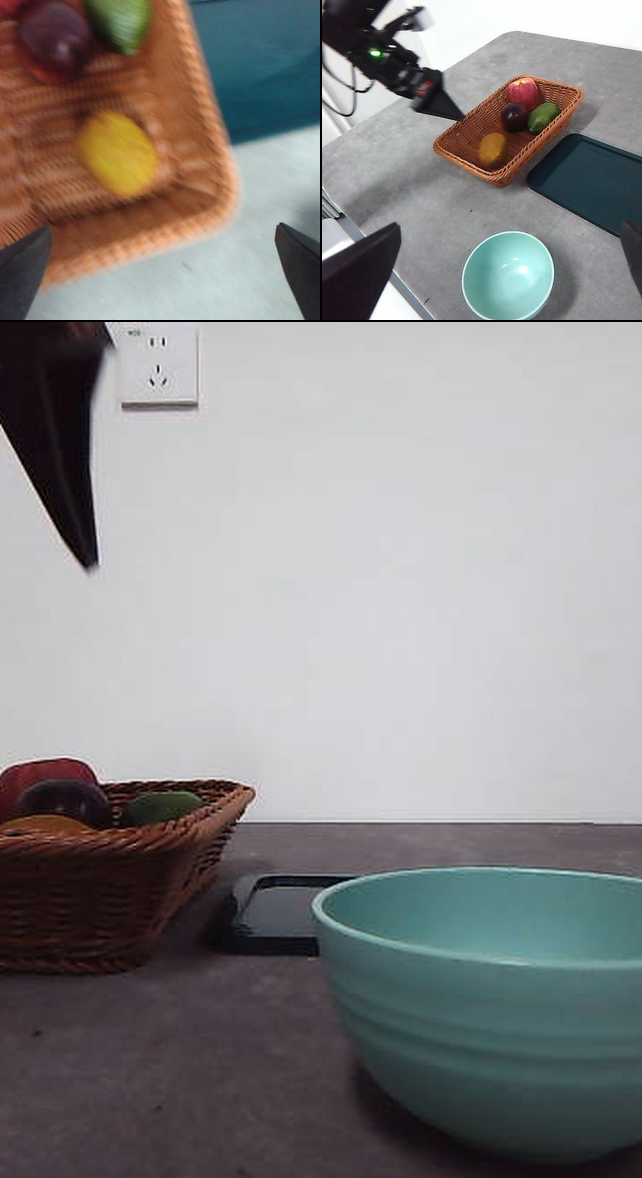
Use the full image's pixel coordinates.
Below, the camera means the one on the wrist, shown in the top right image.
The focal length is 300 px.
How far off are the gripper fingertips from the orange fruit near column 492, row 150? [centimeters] ~43.3cm.
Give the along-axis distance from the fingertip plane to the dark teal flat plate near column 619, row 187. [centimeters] ~35.1cm.
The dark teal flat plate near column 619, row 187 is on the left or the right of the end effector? Right.
